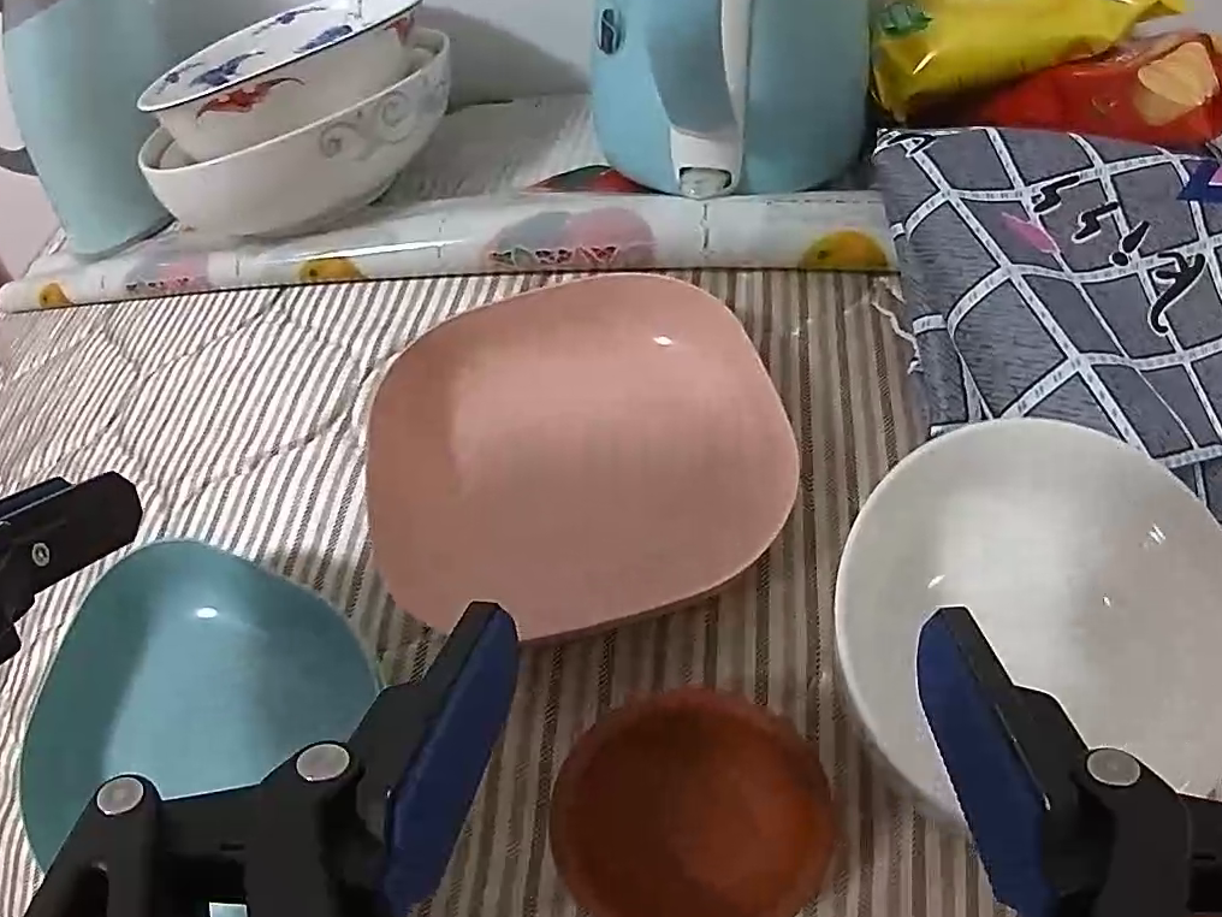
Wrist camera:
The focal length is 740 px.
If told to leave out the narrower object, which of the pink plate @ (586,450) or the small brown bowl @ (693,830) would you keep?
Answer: the pink plate
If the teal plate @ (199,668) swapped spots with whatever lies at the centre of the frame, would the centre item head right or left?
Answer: left
